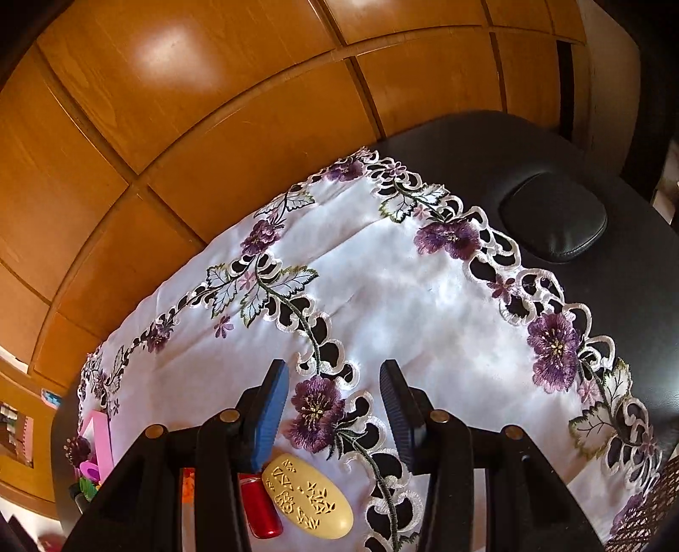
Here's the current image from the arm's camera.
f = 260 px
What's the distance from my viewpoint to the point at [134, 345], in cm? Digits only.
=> 33.7
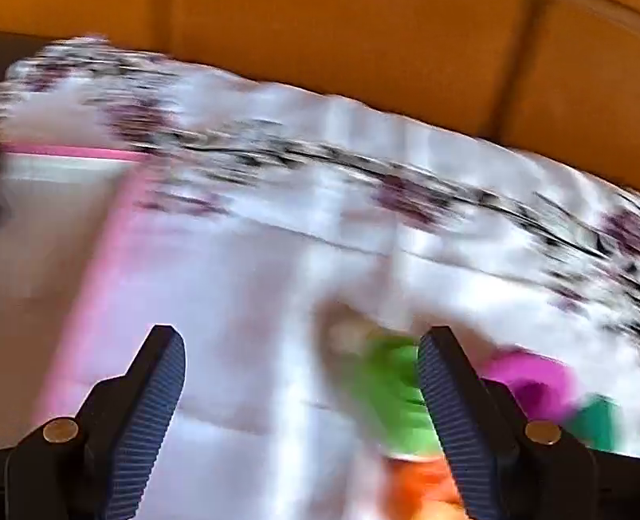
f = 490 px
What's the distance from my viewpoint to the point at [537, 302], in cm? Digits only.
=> 31.5
